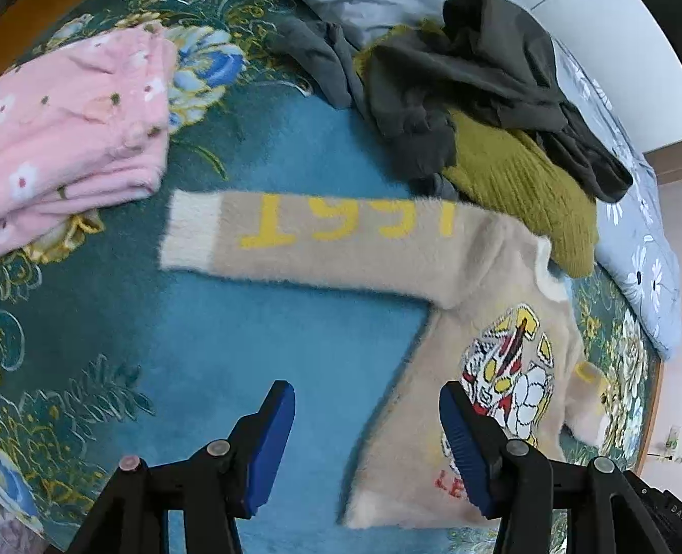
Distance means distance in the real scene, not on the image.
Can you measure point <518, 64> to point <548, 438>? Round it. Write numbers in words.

Fifty-four centimetres

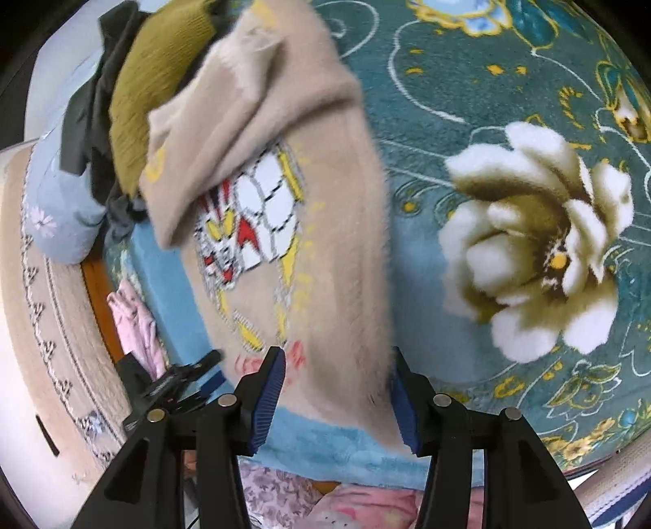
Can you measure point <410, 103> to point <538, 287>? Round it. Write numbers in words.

Fourteen centimetres

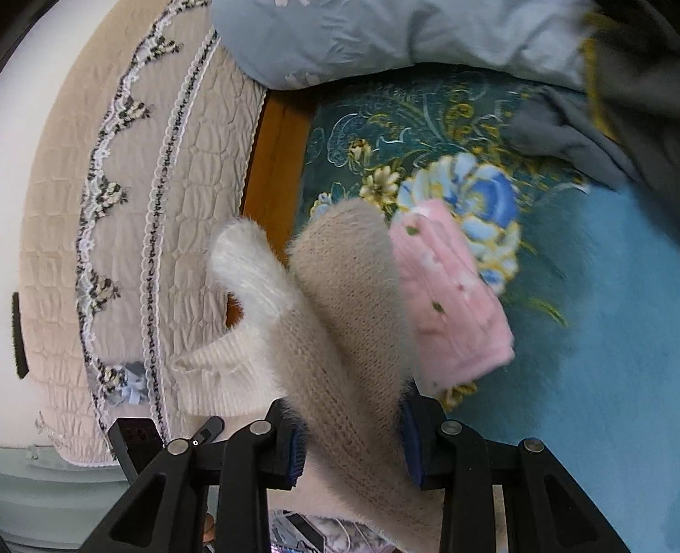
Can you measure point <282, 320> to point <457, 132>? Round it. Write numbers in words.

Thirty-five centimetres

